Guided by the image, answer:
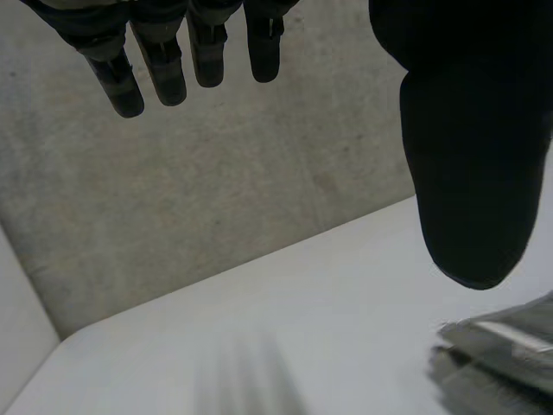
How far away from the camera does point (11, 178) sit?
61.8 cm

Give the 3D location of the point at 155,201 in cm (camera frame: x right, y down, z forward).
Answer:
(-25.0, -1.8, 69.9)

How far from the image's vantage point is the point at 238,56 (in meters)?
0.665

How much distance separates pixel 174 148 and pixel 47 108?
22.8 cm

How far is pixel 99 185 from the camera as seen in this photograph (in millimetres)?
662

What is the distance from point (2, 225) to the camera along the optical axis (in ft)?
2.085

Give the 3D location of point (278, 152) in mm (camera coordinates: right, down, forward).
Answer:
(3, -126, 742)

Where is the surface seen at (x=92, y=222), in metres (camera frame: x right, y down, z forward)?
(-0.371, 0.025, 0.678)

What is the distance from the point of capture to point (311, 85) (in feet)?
2.364

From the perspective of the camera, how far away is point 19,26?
562 mm

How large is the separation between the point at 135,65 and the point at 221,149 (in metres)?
0.220

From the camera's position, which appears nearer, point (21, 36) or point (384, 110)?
point (21, 36)

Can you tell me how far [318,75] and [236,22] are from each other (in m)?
0.196

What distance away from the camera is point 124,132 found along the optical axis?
0.648 m

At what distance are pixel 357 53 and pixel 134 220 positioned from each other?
589 millimetres

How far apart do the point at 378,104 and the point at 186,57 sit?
1.402ft

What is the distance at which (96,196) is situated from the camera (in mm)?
666

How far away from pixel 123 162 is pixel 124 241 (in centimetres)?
16.5

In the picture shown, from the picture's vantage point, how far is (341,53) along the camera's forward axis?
718 millimetres
